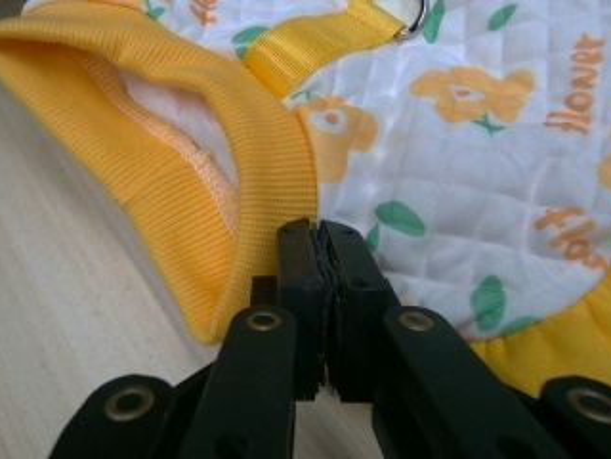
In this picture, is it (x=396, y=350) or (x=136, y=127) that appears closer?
(x=396, y=350)

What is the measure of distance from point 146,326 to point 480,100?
0.367 ft

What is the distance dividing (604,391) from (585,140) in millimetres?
63

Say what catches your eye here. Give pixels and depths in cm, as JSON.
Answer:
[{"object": "yellow ribbed collar", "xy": [189, 180], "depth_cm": 9.9}]

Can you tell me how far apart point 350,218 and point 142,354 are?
0.242 ft

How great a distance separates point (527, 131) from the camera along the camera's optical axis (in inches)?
3.97

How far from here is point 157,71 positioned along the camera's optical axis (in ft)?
0.32

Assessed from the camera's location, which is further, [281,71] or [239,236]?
[281,71]

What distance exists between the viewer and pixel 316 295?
2.88 inches

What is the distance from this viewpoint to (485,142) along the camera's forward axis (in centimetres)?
9.9

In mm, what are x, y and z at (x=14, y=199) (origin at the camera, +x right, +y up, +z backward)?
(-105, 11, -142)

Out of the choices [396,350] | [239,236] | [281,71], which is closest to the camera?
[396,350]

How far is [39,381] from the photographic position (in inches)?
4.66

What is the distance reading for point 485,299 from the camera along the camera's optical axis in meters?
0.09

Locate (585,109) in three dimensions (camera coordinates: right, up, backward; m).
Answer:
(0.067, 0.029, -0.103)

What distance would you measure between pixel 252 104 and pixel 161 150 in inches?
1.01

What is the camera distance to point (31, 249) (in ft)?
0.44

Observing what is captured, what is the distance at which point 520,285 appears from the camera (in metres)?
0.09
